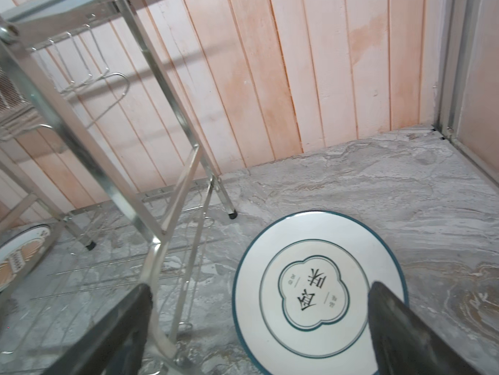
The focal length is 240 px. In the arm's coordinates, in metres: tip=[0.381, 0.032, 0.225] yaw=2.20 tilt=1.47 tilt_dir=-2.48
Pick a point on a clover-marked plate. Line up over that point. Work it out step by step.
Clover-marked plate: at (312, 263)
Spot straight below the gripper: below the image
Offset right in the image ~ 0.015 m
Offset up in the image ~ 0.150 m
Image right, in the arm's axes = (cos(yaw), sin(yaw)) = (cos(2.20), sin(2.20)) = (-0.589, 0.808)
Image up, in the arm's axes = (-sin(yaw), cos(yaw)) = (-0.808, -0.589)
Move = offset right * image right + offset up * image up = 0.015 * (-0.589, 0.808) + 0.150 * (-0.808, -0.589) = (-0.130, -0.076) m
Goal = tip + move = (0.381, 0.032) + (-0.130, -0.076) = (0.251, -0.044) m
Distance to move = sqrt((-0.130)**2 + (-0.076)**2) = 0.151 m
Lined up before the move (within 0.02 m)? 0.151 >= 0.02, so no
